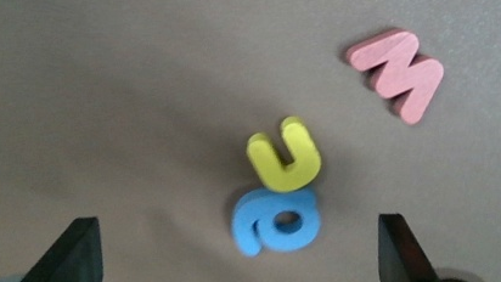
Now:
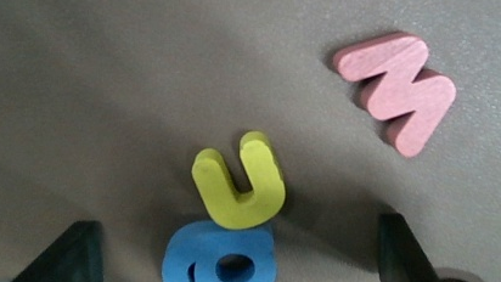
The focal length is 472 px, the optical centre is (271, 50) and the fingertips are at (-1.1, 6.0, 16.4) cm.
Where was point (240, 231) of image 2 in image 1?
[289, 193]
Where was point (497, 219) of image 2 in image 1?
[489, 165]
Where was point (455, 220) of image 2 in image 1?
[455, 169]
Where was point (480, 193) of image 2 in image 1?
[473, 147]
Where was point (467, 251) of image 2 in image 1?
[468, 192]
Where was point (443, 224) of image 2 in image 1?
[446, 173]
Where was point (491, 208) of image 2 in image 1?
[483, 157]
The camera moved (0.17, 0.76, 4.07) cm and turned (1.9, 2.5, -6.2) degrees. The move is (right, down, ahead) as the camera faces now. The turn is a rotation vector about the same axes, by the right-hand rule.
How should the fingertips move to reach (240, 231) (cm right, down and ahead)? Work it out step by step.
Same point in image 1: (289, 193)
Lens distortion: small
Corrected for the turn = (289, 193) rotated by (-1.9, -2.5, 6.2) degrees = (252, 210)
Disparity in y = 210 - 231 = -21 px
Pixels from centre = 210 - 50 = 160 px
Depth = (focal length × move down - pixels from centre × move ahead) / disparity = (472 × 0.76 - 160 × 4.07) / (-21) = (358.72 - 651.2) / (-21) = -292.48 / (-21) = 13.9 cm
Right of the camera = (x - centre x) × depth / focal length = (240 - 271) × 13.9 / 472 = -0.9 cm
Down from the camera = (y - centre y) × depth / focal length = (231 - 50) × 13.9 / 472 = 5.3 cm
Offset = (right, down, depth) - fingertips = (-0.9, 5.3, 13.9) - (-1.1, 6.0, 16.4) = (0.2, -0.7, -2.5) cm
Between the fingers? yes
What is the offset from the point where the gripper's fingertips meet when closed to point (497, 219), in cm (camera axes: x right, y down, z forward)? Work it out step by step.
Same point in image 1: (489, 165)
Lens distortion: small
Corrected for the turn = (489, 165) rotated by (-1.9, -2.5, 6.2) degrees = (452, 201)
Disparity in x = 452 - 497 = -45 px
Pixels from centre = 452 - 271 = 181 px
Depth = (focal length × move right - pixels from centre × move ahead) / disparity = (472 × 0.17 - 181 × 4.07) / (-45) = (80.24 - 736.67) / (-45) = -656.43 / (-45) = 14.6 cm
Right of the camera = (x - centre x) × depth / focal length = (497 - 271) × 14.6 / 472 = 7.0 cm
Down from the camera = (y - centre y) × depth / focal length = (219 - 50) × 14.6 / 472 = 5.2 cm
Offset = (right, down, depth) - fingertips = (7.0, 5.2, 14.6) - (-1.1, 6.0, 16.4) = (8.1, -0.8, -1.8) cm
Between the fingers? no
